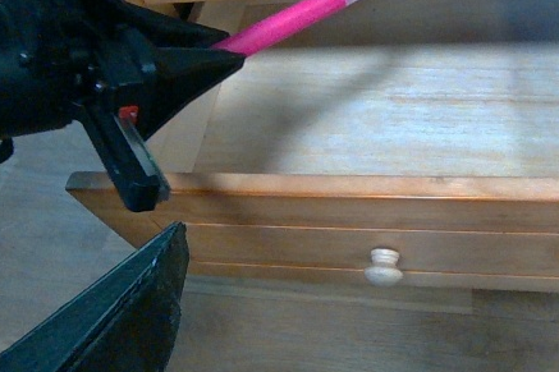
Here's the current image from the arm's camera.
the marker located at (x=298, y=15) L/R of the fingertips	Left.
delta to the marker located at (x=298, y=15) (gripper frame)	3.7 cm to the left; 3.0 cm down; 22.5 cm forward.
